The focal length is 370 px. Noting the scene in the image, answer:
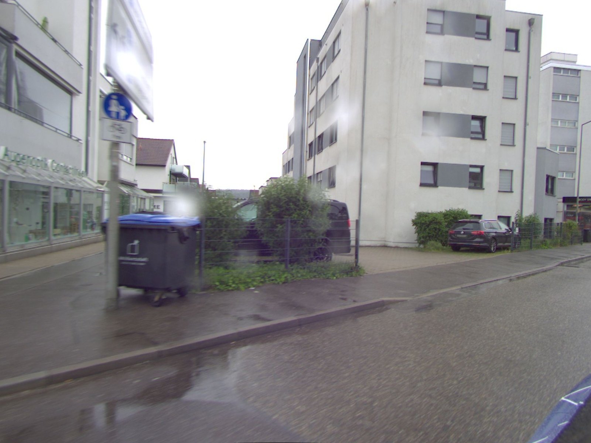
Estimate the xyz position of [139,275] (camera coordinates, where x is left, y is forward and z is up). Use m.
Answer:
(2.32, 5.34, -0.77)

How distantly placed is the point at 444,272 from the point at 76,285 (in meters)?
8.71

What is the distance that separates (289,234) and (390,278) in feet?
8.48

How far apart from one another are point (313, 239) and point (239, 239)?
70.2 inches

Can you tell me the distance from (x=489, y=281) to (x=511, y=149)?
1755cm

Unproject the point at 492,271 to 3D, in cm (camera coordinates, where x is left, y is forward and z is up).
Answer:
(-555, 1066, -136)

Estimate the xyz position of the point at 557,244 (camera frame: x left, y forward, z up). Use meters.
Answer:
(-14.33, 20.77, -1.19)

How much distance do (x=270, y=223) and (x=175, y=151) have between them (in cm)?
4031

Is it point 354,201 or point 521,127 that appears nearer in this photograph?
point 354,201

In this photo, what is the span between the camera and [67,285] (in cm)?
662

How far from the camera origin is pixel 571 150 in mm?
42158

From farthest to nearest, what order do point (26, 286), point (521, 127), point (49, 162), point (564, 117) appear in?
point (564, 117), point (521, 127), point (49, 162), point (26, 286)

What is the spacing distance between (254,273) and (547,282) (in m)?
7.38

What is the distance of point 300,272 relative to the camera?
315 inches

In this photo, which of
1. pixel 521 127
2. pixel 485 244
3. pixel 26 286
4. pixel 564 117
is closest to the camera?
pixel 26 286

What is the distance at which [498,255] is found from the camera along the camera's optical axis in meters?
14.5

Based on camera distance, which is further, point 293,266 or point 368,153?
point 368,153

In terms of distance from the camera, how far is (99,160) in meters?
21.2

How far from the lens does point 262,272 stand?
24.3ft

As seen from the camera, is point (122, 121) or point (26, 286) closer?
point (122, 121)

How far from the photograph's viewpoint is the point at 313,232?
28.2ft

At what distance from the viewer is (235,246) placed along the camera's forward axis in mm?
8864

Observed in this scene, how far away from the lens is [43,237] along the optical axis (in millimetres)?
11821
